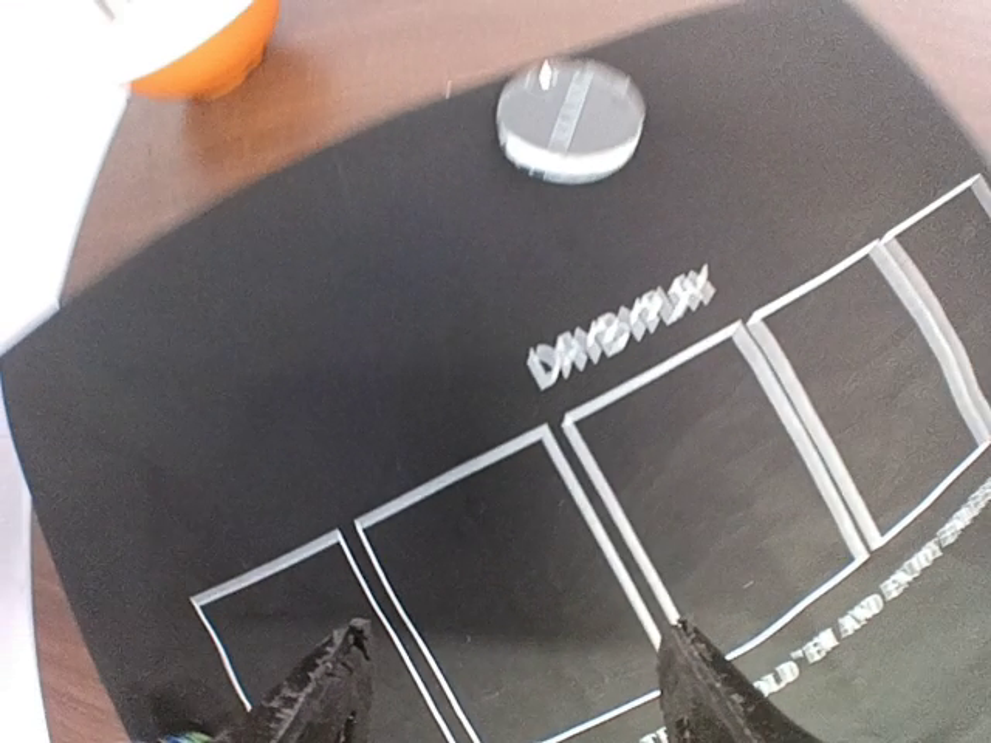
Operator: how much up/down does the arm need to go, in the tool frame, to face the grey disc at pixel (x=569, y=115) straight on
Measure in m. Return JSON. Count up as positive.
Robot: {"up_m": 0.106}
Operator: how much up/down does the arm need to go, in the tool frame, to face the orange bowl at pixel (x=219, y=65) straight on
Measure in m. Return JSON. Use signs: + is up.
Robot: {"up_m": 0.151}
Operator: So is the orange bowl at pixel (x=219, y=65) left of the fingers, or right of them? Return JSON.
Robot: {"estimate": "left"}
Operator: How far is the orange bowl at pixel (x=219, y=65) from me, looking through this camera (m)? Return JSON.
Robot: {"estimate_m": 0.206}
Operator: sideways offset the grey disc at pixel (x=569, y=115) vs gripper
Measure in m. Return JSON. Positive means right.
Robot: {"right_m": 0.021}
